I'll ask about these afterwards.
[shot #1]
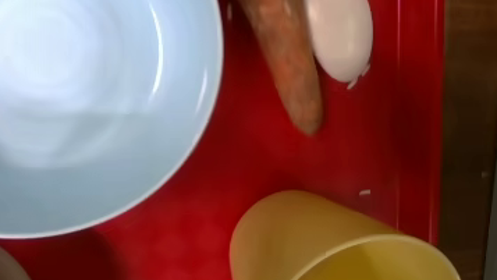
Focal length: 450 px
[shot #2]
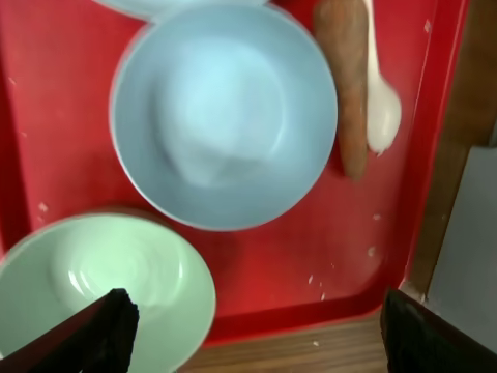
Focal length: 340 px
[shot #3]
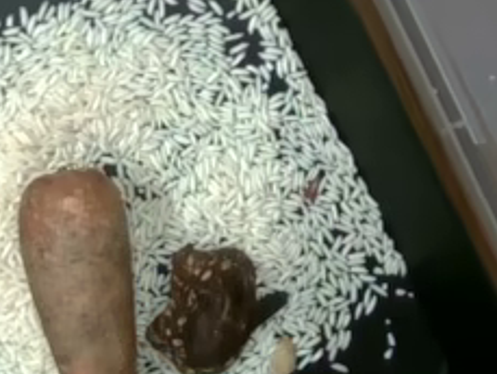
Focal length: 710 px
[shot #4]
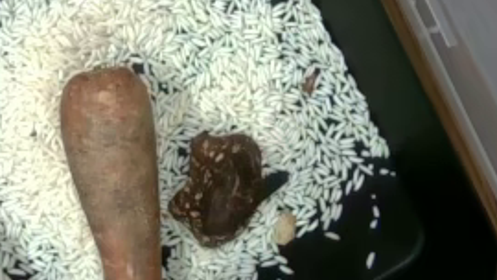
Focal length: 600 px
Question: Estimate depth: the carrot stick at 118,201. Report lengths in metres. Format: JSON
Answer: {"result_m": 0.211}

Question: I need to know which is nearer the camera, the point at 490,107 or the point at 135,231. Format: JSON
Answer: {"result": "point at 135,231"}

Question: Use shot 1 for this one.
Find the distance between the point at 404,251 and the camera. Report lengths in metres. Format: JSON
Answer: {"result_m": 0.152}

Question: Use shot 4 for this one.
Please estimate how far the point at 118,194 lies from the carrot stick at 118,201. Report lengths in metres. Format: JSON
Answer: {"result_m": 0.003}

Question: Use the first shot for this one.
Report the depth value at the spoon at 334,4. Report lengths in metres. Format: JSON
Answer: {"result_m": 0.193}

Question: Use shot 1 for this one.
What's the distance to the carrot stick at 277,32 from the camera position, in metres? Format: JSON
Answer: {"result_m": 0.181}

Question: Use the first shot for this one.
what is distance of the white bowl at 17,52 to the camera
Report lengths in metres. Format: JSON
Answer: {"result_m": 0.176}

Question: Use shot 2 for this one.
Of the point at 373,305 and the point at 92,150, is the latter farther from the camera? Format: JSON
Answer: {"result": false}

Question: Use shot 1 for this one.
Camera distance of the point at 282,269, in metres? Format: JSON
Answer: {"result_m": 0.136}

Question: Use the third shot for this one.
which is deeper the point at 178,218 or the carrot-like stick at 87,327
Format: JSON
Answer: {"result": "point at 178,218"}

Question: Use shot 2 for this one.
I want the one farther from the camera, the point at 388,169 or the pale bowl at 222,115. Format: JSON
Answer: {"result": "point at 388,169"}

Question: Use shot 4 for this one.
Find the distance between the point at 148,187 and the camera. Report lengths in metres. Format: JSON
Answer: {"result_m": 0.215}

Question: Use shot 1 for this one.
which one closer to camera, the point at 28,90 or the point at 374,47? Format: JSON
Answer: {"result": "point at 28,90"}

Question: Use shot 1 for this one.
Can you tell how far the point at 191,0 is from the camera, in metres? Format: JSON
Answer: {"result_m": 0.157}

